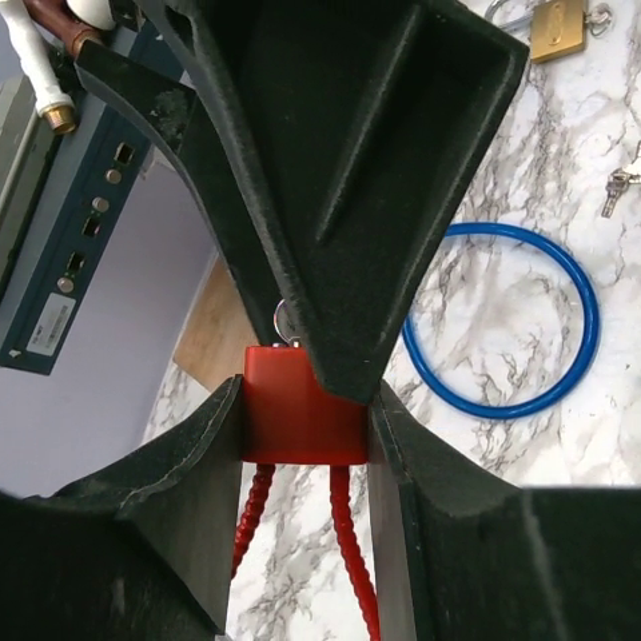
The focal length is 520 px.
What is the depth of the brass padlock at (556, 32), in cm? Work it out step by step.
True span: about 5.5 cm
Edge pixels: (530, 32), (585, 32)
Span in the image = 585 - 530 = 55 px
Depth = focal length * true span / span in the image = 520 * 5.5 / 55 = 52.0 cm
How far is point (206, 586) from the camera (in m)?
0.094
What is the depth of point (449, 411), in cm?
51.0
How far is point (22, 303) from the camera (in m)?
0.394
